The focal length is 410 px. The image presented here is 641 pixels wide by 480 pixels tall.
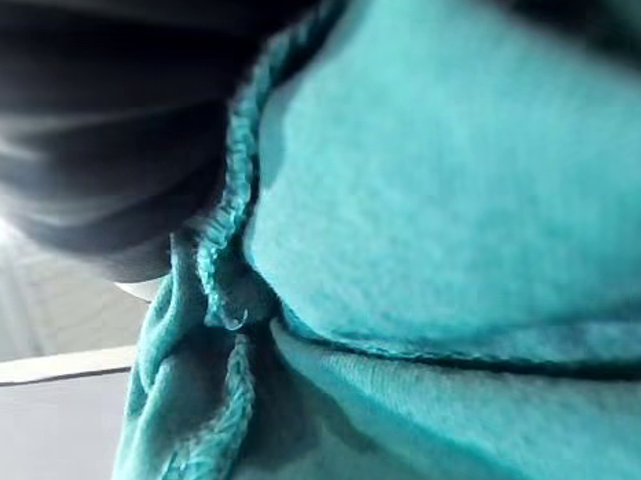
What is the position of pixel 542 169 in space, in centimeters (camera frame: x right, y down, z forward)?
(2.2, -0.7, 4.2)

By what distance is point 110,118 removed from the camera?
55 mm

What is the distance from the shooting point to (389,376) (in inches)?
2.37

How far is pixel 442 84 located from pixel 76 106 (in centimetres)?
4.3

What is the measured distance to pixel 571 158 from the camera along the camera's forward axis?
1.60 inches

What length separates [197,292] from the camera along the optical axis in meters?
0.077

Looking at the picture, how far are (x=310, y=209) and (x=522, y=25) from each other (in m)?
0.029

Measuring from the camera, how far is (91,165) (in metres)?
0.060

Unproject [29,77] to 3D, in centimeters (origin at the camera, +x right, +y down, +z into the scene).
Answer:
(-3.3, -1.8, 4.8)

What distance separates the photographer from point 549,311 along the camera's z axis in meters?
0.047

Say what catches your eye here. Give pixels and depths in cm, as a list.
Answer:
- teal cloth [460,289]: 4.9 cm

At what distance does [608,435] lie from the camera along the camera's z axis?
0.044 m

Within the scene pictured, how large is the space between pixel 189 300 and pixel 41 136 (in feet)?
0.116

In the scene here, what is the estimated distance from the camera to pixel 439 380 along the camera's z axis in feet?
0.187
